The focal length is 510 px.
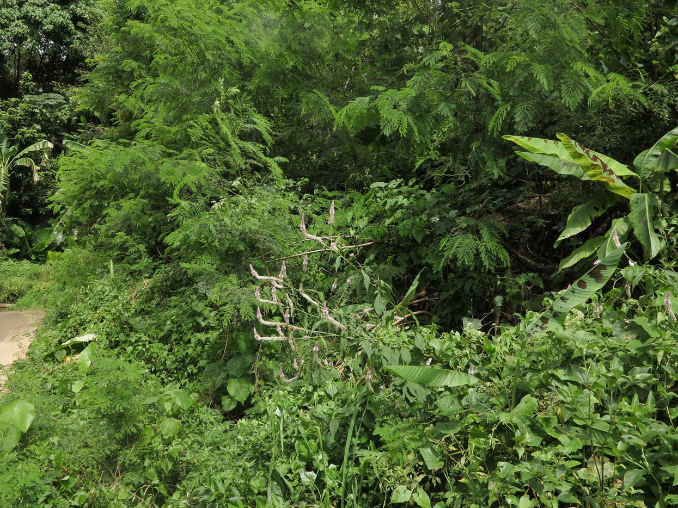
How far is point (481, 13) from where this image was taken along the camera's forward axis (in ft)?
13.4

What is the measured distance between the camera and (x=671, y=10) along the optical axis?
3670 millimetres

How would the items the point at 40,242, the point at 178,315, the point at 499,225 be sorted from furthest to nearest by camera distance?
the point at 40,242 → the point at 178,315 → the point at 499,225

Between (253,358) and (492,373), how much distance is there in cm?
191

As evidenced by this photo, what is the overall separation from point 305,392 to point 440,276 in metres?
1.38

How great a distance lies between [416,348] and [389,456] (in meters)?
0.46

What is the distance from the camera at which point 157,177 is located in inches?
208

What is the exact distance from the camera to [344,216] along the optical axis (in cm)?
398

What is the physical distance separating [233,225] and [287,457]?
1.79 meters

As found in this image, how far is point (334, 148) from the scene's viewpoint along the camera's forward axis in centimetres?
530

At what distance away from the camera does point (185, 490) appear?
2.59m

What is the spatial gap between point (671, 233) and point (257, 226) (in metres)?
2.60

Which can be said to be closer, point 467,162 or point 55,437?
point 55,437

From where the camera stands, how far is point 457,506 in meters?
1.89

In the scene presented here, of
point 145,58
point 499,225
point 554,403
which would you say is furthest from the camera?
point 145,58

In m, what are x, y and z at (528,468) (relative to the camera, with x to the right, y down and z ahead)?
(0.65, 0.73, 1.75)

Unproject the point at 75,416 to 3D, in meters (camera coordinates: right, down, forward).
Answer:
(-1.62, 1.00, 3.15)

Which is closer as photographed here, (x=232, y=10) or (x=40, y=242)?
(x=232, y=10)

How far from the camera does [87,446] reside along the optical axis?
2.88 m

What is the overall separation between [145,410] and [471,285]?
7.56 ft

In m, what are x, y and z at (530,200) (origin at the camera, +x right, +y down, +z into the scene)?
(1.49, -0.41, 3.98)

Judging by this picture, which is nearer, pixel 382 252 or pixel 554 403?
pixel 554 403

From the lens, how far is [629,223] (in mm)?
3060
